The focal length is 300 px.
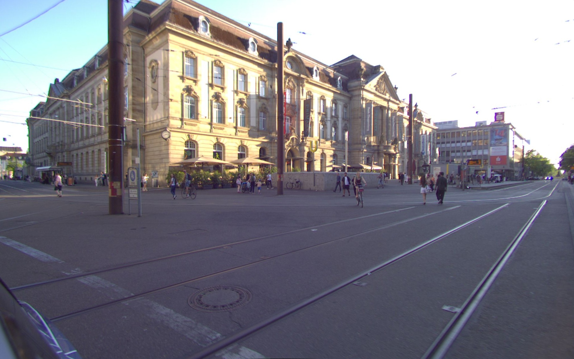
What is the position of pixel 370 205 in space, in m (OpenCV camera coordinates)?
(4.81, 1.41, 16.27)

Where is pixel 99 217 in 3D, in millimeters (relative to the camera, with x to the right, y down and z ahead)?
(-6572, 1356, 10695)

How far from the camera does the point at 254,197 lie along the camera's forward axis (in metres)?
21.3

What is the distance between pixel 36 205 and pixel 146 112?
23.5 metres

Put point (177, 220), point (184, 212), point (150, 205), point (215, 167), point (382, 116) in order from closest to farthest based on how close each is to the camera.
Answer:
point (177, 220) → point (184, 212) → point (150, 205) → point (215, 167) → point (382, 116)

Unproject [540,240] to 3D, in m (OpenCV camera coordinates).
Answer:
(6.22, 1.46, 7.18)

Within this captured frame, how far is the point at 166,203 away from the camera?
55.3ft

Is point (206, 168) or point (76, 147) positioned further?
point (76, 147)

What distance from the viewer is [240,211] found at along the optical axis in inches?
506

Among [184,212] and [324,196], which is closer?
[184,212]

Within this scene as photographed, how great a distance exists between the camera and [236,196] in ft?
74.3

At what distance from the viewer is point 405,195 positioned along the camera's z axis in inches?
969

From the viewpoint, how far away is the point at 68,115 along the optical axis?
193ft

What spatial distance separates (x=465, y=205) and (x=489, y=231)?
942cm

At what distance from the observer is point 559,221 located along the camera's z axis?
10127 millimetres

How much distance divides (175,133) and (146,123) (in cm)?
606

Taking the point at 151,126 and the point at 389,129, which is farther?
the point at 389,129

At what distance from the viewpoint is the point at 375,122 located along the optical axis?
61.0 meters

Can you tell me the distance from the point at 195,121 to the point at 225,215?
83.8 feet

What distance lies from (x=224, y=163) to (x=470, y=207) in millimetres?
22824

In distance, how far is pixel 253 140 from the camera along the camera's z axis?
41.0m

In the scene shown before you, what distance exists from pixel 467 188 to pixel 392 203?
22.0 m

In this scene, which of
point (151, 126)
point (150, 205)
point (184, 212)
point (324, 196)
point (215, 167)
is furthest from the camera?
point (215, 167)
